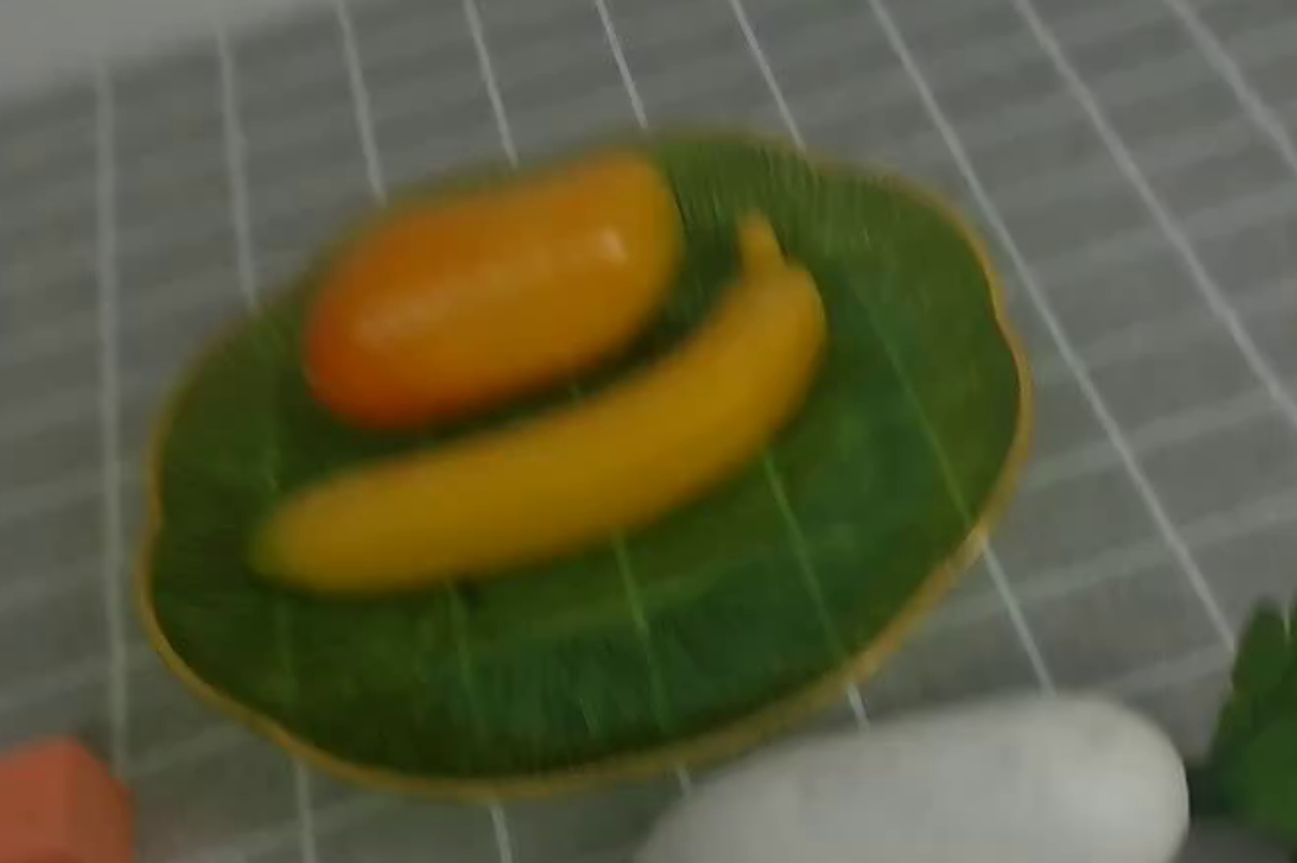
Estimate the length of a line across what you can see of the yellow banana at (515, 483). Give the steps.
Physical span ≈ 15.9 cm
Opposite edges: (336, 593), (819, 297)
Span in pixels = √((819 − 336)² + (593 − 297)²) = 566 px
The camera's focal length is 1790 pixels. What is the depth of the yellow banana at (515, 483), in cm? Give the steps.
Distance from the camera = focal length × physical span ÷ span in pixels = 1790 × 15.9 ÷ 566 = 50.3 cm
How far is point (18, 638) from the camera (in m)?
0.522
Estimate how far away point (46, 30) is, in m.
0.691
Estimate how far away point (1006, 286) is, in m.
0.546
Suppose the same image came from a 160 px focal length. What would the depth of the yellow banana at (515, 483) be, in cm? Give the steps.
Distance from the camera = focal length × physical span ÷ span in pixels = 160 × 15.9 ÷ 566 = 4.5 cm
